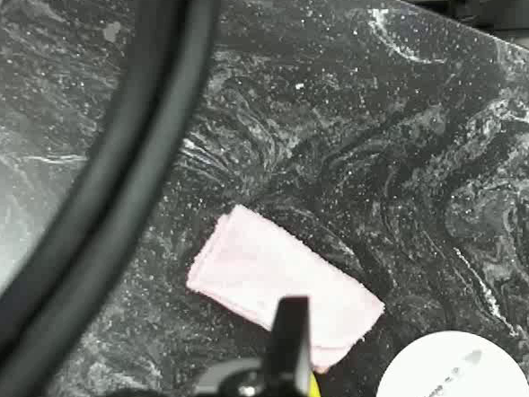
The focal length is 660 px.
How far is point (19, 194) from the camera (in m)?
0.539
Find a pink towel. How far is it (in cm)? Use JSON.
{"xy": [255, 266], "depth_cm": 51.9}
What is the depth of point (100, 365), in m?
0.561
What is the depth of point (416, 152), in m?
0.523
